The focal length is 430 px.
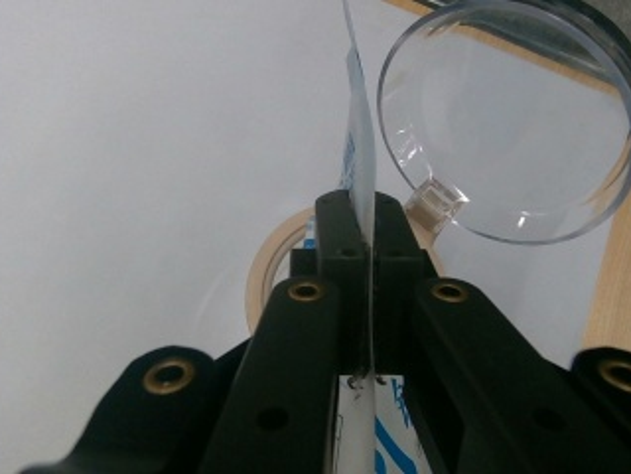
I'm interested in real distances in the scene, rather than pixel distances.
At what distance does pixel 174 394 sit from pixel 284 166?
235mm

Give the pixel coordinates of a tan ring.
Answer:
(275, 265)

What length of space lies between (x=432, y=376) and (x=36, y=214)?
27.8cm

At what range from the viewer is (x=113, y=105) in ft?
0.963

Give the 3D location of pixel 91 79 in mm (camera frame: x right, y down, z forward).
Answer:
(-155, -109, 299)

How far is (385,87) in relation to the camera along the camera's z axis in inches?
5.42

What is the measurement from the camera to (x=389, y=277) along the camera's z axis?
8.7cm

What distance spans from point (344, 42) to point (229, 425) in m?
0.313

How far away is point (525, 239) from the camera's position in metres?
0.141

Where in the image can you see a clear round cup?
(513, 117)

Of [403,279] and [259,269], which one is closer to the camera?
[403,279]

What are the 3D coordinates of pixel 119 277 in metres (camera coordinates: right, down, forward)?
(-0.117, 0.024, 0.258)

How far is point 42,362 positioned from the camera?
0.242 metres

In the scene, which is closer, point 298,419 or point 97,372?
point 298,419

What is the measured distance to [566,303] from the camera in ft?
0.862

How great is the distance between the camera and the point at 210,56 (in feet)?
1.009

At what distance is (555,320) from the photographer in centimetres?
25.9

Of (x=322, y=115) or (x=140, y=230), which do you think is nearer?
(x=140, y=230)

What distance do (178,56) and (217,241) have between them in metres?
0.143
